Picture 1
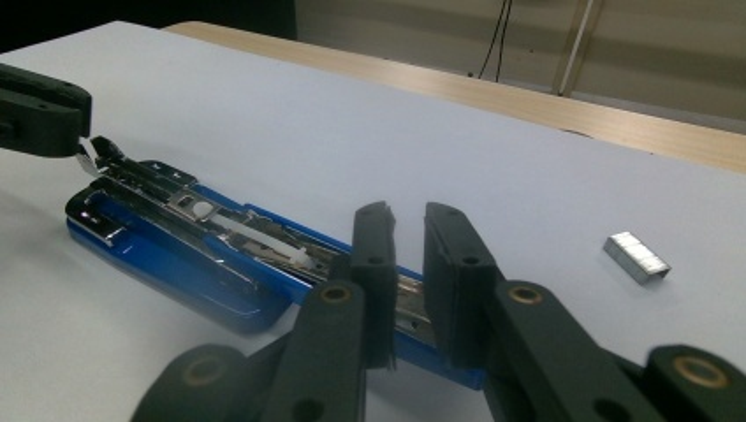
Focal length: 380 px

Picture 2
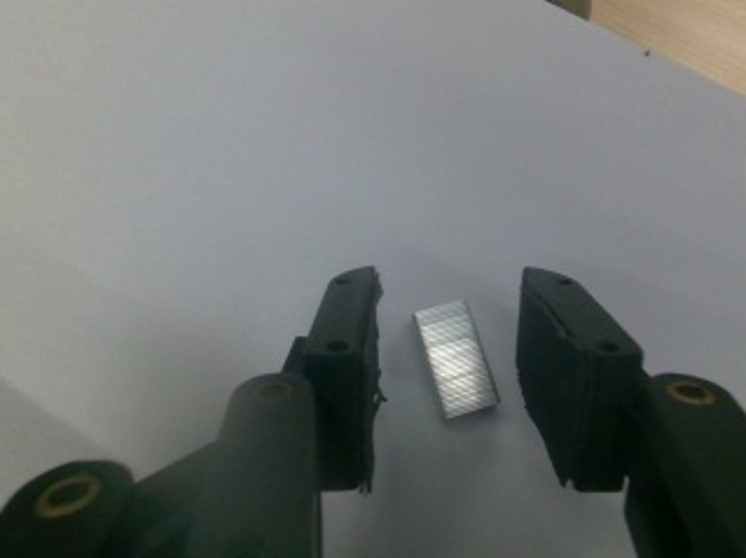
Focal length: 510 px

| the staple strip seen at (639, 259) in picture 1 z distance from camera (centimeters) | 17 |
